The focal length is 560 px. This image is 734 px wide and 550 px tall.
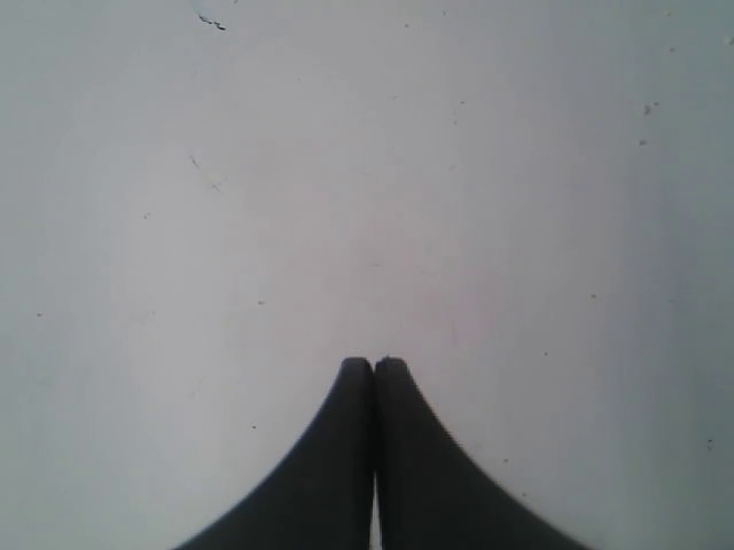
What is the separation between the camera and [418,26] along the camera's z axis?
0.287 meters

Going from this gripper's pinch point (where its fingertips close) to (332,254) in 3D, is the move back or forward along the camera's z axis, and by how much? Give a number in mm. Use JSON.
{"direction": "forward", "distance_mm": 163}

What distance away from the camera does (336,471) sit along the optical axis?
75mm

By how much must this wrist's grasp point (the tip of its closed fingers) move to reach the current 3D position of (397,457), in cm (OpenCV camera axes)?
(0.3, -0.3, -4.0)

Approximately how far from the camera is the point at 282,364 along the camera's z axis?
280 mm

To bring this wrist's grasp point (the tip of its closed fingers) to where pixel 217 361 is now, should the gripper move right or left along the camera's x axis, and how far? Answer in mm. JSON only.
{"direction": "left", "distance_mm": 75}

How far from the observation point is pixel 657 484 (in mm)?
280

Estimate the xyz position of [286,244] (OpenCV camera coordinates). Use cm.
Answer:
(-3.9, -0.2, 28.2)

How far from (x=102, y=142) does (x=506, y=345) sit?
225mm

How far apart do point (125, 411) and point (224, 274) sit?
0.082 metres

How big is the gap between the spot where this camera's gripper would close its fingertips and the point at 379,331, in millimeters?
162

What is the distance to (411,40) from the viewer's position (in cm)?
28.7

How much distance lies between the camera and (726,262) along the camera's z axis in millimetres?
284

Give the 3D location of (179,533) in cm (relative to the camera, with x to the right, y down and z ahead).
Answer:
(-9.0, 13.8, 27.7)

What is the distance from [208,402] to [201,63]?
169 mm

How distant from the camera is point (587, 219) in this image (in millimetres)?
285

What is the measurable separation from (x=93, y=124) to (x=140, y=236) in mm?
61

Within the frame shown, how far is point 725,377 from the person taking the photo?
0.926 ft

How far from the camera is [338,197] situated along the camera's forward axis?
284mm

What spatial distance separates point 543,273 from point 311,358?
4.85 inches

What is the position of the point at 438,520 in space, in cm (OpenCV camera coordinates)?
(0.8, 3.0, 6.4)

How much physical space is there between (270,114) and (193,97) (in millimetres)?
39
